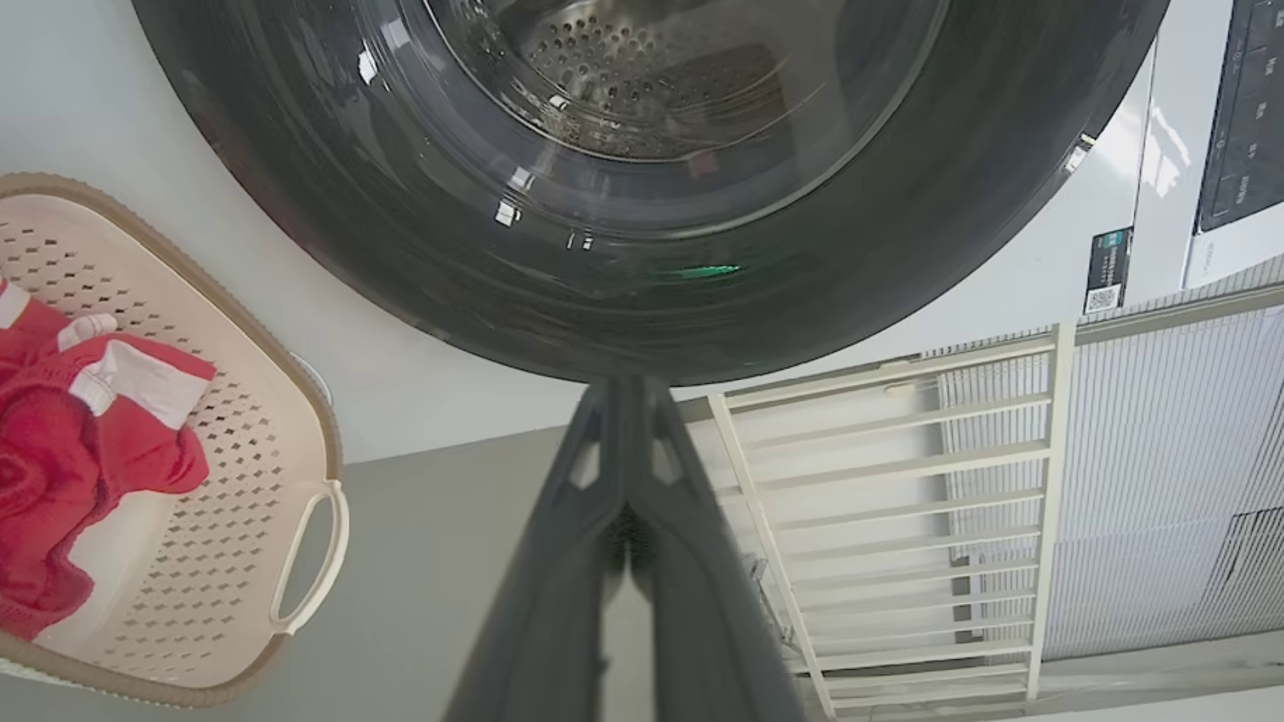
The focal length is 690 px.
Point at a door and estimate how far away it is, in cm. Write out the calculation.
Position in the image: (289, 119)
Edges: (175, 90), (1126, 90)
Apparent size = 1126 - 175 = 951 px
Real size ≈ 52.6 cm
Depth = focal length * real size / apparent size = 690 * 52.6 / 951 = 38.2 cm
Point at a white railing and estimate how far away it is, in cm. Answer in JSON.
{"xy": [920, 496], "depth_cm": 179.1}
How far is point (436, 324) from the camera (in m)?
0.482
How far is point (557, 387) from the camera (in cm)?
56.3
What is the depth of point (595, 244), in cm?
47.5
